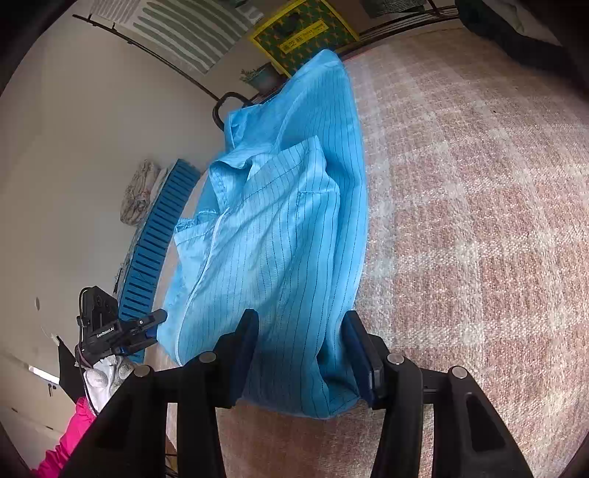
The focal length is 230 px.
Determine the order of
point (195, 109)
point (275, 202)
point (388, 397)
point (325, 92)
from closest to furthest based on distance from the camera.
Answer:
point (388, 397)
point (275, 202)
point (325, 92)
point (195, 109)

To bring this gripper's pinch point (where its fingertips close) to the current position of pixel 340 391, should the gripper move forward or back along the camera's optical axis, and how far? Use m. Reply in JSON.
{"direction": "back", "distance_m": 0.029}

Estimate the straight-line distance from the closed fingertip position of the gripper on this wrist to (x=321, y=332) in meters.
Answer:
0.025

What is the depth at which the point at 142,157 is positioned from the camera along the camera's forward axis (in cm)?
176.7

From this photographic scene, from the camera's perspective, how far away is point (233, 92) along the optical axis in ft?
3.250

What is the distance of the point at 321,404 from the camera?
0.317 ft

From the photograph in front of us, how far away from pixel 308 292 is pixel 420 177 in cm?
11.4

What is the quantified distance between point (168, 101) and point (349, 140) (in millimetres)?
1847

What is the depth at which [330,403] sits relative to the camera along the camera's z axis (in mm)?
97

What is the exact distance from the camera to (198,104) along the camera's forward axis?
4.297 feet

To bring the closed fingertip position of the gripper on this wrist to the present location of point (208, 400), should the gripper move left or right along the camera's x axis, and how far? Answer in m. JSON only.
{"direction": "left", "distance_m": 0.029}

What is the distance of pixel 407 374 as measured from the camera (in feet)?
0.215

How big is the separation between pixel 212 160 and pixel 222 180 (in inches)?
75.52

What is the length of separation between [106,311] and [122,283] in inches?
60.49

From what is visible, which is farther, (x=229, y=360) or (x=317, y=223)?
(x=317, y=223)

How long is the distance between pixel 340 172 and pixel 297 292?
0.097 m

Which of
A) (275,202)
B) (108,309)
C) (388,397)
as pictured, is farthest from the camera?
(108,309)

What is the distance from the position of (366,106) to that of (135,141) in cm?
233.1

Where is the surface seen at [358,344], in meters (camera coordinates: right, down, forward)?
(0.026, 0.038, 0.088)

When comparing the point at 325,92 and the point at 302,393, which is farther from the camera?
the point at 325,92

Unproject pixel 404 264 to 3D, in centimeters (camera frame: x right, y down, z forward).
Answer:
(6.5, 0.6, 12.6)

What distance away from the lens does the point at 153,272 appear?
1571 mm

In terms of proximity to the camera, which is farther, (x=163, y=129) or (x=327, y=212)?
(x=163, y=129)

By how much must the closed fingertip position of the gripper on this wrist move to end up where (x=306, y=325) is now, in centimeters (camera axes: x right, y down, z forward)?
(0.4, 0.0, -1.6)

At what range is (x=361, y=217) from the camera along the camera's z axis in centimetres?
13.6

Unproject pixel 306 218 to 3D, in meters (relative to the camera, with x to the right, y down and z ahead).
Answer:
(0.006, -0.025, 0.151)

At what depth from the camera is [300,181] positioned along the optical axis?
0.159m
